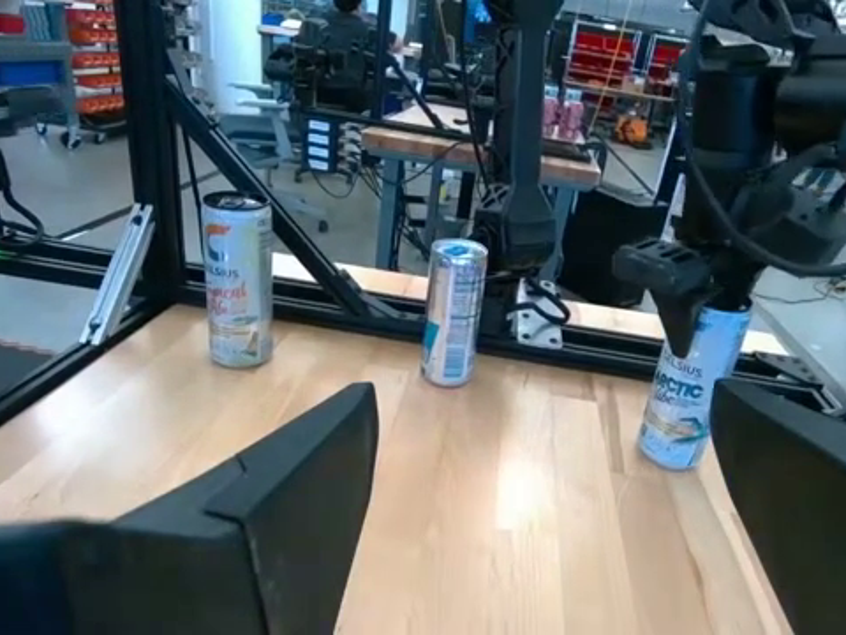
> how wide would u say the canned beverage at x=459, y=256 is
Measure in inches. No need to be exact.
approx. 2 inches
> Estimate the distance between the camera and the can at x=674, y=438. Measure in inches. No need to be exact.
approx. 19 inches
> What distance separates the canned beverage at x=459, y=256 from the camera in inches? No need to be exact.
approx. 20 inches
> What would the canned beverage at x=459, y=256 measure tip to tip in inches? No need to be exact.
approx. 6 inches
